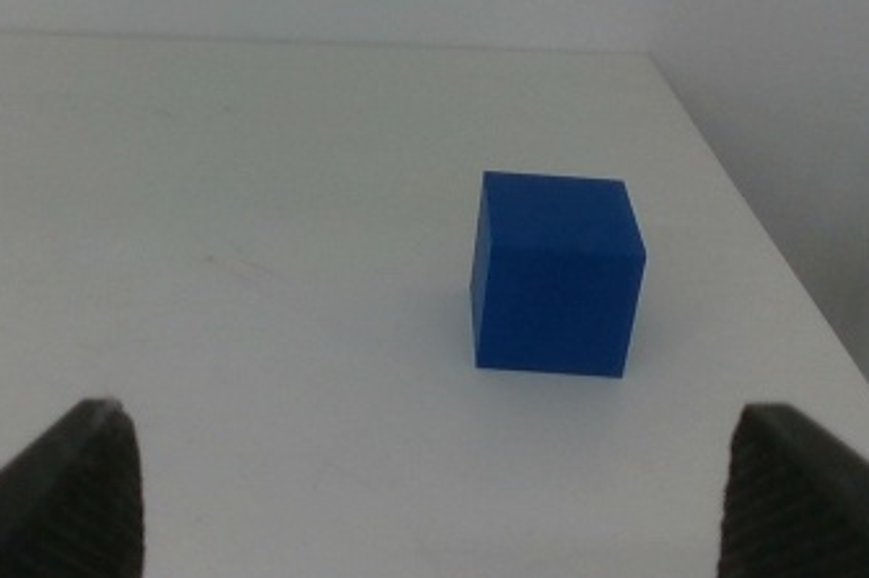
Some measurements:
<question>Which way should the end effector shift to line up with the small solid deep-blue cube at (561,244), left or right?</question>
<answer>right</answer>
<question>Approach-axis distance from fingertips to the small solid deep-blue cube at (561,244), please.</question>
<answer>24 centimetres</answer>
